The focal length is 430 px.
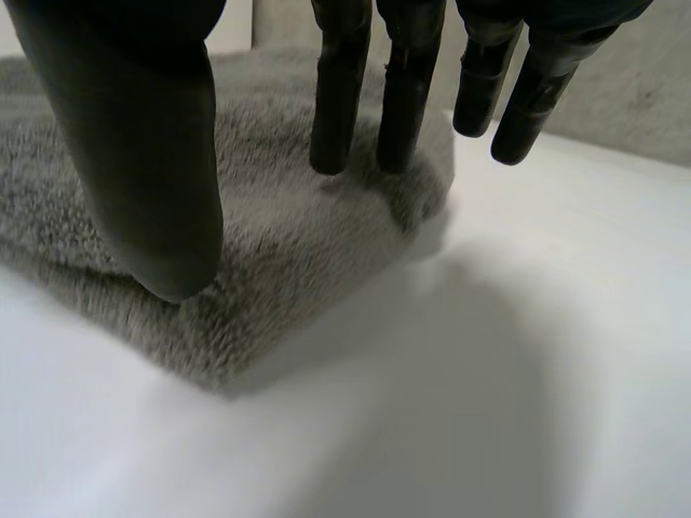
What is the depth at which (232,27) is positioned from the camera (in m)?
0.910

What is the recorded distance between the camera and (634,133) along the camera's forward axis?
1.936 feet

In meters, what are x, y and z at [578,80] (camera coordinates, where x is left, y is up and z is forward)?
(-0.343, 0.254, 0.612)

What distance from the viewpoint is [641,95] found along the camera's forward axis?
1.879 feet

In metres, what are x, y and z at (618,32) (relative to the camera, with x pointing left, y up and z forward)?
(-0.373, 0.301, 0.569)

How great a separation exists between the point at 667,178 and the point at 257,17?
854 mm

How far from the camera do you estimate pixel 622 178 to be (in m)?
0.470

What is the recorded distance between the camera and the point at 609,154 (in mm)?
580

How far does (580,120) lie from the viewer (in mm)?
625

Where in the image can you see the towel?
[292, 247]

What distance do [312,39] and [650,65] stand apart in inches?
23.67

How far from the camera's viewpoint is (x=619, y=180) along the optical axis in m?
0.461

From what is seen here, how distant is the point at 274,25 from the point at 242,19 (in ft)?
0.233

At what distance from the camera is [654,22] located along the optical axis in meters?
0.543

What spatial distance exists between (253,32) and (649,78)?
0.778 m
